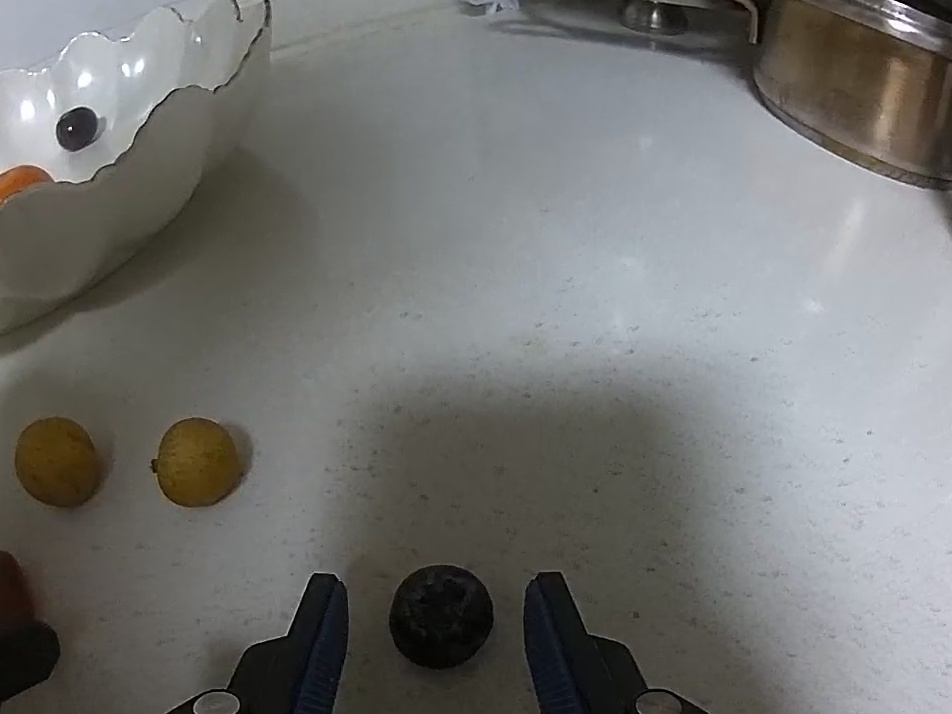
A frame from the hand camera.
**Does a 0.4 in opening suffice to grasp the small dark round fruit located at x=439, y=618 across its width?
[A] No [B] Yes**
A

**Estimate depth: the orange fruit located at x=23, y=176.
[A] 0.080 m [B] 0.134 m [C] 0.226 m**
C

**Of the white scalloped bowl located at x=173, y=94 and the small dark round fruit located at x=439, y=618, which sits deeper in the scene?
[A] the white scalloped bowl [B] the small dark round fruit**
A

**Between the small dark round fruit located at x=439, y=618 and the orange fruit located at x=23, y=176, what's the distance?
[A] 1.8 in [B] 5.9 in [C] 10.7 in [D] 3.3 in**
C

